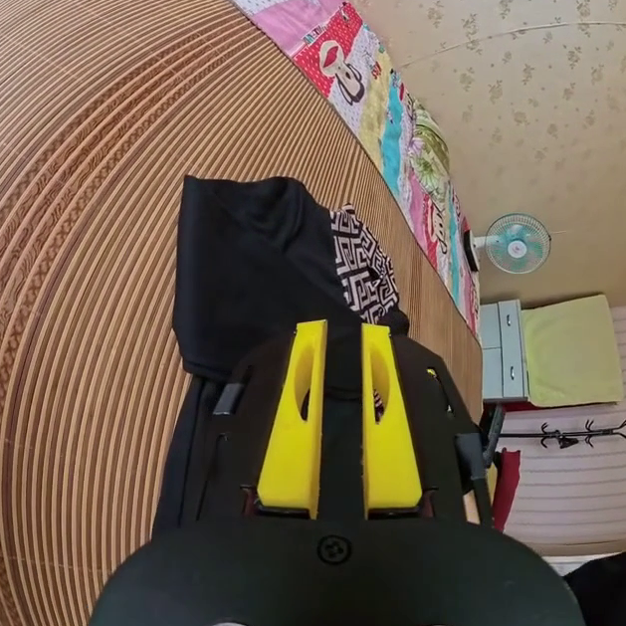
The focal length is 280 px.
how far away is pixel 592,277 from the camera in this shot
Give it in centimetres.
167.9 centimetres
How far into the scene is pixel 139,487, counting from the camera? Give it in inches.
7.6 inches
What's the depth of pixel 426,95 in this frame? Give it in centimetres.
104.4 centimetres
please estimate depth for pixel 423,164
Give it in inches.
38.9 inches
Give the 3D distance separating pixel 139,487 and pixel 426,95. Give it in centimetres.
162.2 centimetres
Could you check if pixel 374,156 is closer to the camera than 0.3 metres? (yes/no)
no
